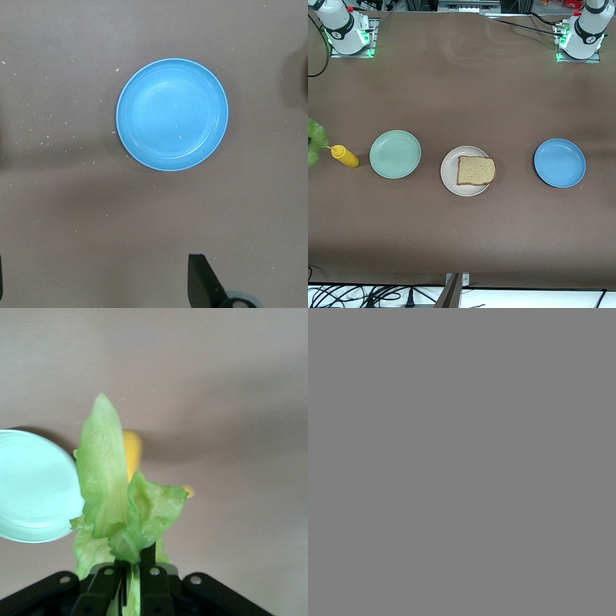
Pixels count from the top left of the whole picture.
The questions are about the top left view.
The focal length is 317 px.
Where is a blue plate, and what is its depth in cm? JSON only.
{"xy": [171, 114], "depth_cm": 57.0}
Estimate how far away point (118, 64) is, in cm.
55.4
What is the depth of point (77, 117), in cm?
56.9
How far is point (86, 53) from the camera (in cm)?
54.7
